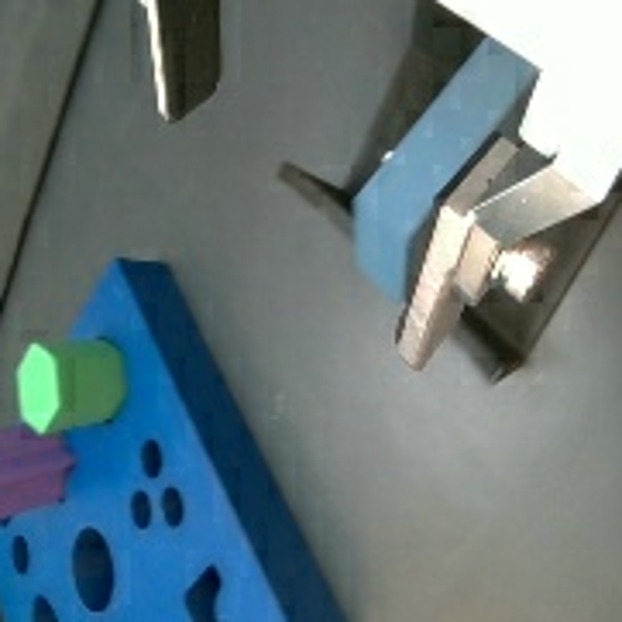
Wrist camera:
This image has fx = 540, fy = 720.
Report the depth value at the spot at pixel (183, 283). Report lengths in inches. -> Approx. 14.9 inches.
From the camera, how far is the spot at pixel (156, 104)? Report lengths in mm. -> Approx. 392 millimeters.
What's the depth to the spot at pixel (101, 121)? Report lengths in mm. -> Approx. 420 millimeters.
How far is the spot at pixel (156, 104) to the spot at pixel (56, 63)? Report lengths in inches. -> Approx. 4.1 inches.
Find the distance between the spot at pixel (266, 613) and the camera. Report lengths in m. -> Approx. 0.287 meters.
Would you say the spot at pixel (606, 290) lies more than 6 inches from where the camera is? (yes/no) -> Yes.
